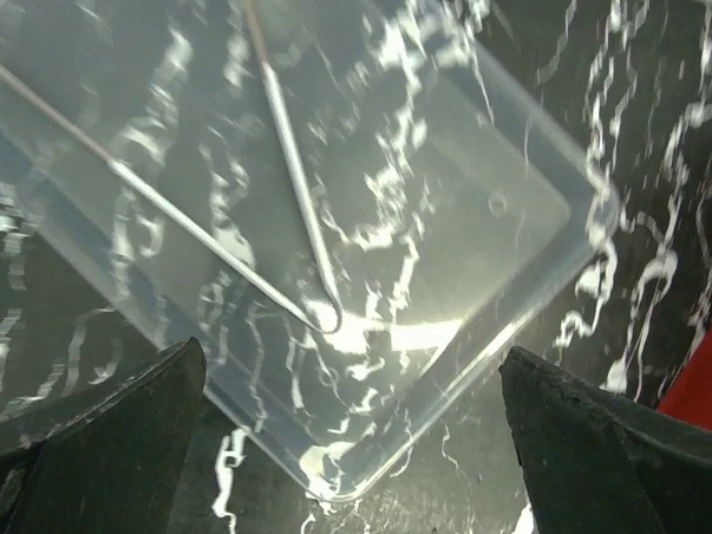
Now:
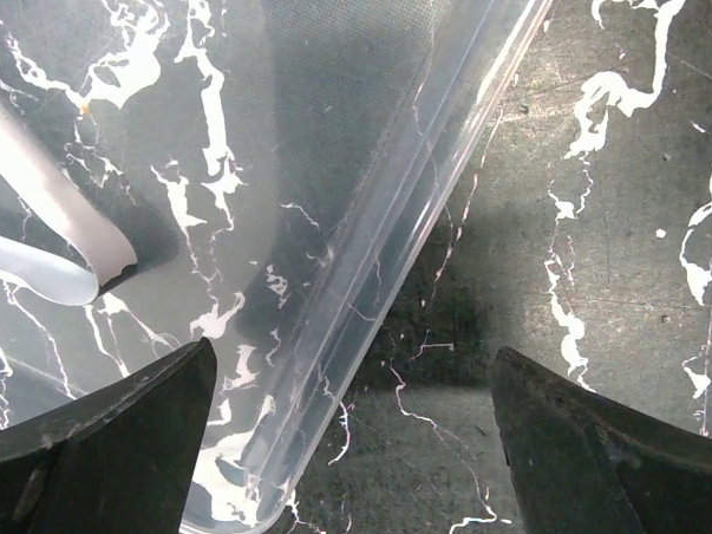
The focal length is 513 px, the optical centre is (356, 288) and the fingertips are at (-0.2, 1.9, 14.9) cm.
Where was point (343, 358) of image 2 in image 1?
[424, 413]
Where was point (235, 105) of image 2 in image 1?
[419, 271]
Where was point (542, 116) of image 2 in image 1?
[547, 324]
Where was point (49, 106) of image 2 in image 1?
[329, 237]
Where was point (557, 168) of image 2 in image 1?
[548, 350]
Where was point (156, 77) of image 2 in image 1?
[387, 245]
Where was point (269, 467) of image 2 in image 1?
[354, 470]
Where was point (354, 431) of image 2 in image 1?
[411, 460]
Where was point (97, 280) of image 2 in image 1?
[312, 329]
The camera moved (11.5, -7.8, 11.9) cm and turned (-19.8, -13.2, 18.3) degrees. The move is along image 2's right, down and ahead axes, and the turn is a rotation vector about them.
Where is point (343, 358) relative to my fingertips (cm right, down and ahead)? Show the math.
In image 1: (424, 413)
Lens distortion: small
Corrected for the turn = (424, 413) rotated by (19.8, 13.2, -18.3) degrees = (557, 189)
Parallax in x = 557 - 343 = 214 px
Pixels from centre = 557 - 356 = 201 px
Depth = (focal length * move right - pixels from centre * move ahead) / parallax = (513 * 11.5 - 201 * 11.9) / 214 = (5899.5 - 2391.9) / 214 = 3507.6 / 214 = 16.4 cm
Right of the camera = (x - centre x) * depth / focal length = (343 - 356) * 16.4 / 513 = -0.4 cm
Down from the camera = (y - centre y) * depth / focal length = (358 - 288) * 16.4 / 513 = 2.2 cm
Offset = (right, down, depth) - fingertips = (-0.4, 2.2, 16.4) - (-0.2, 1.9, 14.9) = (-0.2, 0.3, 1.5) cm
Between the fingers? maybe
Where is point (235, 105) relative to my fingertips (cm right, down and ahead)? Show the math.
In image 1: (419, 271)
Lens distortion: small
Corrected for the turn = (419, 271) rotated by (19.8, 13.2, -18.3) degrees = (514, 36)
Parallax in x = 514 - 235 = 279 px
Pixels from centre = 514 - 356 = 158 px
Depth = (focal length * move right - pixels from centre * move ahead) / parallax = (513 * 11.5 - 158 * 11.9) / 279 = (5899.5 - 1880.2) / 279 = 4019.3 / 279 = 14.4 cm
Right of the camera = (x - centre x) * depth / focal length = (235 - 356) * 14.4 / 513 = -3.4 cm
Down from the camera = (y - centre y) * depth / focal length = (105 - 288) * 14.4 / 513 = -5.1 cm
Offset = (right, down, depth) - fingertips = (-3.4, -5.1, 14.4) - (-0.2, 1.9, 14.9) = (-3.2, -7.0, -0.5) cm
Between the fingers? no
